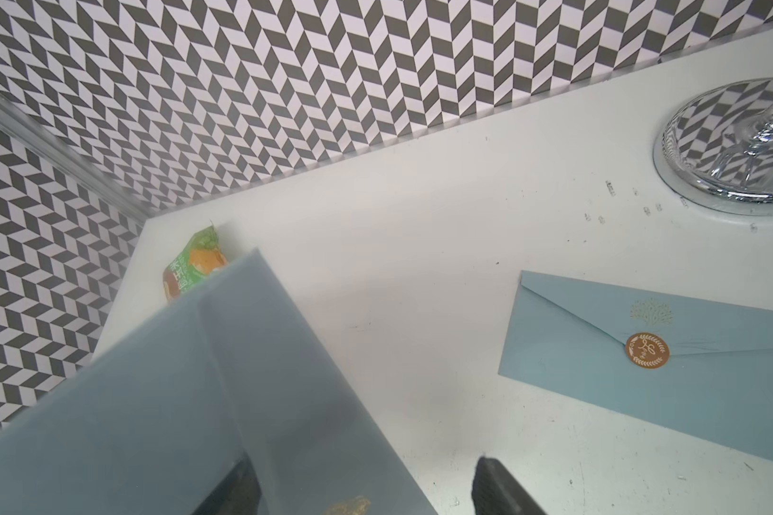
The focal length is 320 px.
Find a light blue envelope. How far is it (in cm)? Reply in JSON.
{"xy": [710, 395], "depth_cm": 24.5}
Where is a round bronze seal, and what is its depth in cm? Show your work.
Position in the image: (647, 348)
Endpoints: (642, 367), (653, 334)
Size in pixels = sqrt((653 - 642)**2 + (367 - 334)**2) = 35 px
True size ~ 2.9 cm
Distance from the camera = focal length * true size / size in pixels = 320 * 2.9 / 35 = 26.5 cm
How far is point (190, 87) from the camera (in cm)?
45.4
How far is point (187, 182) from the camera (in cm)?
61.3
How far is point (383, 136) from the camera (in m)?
0.501
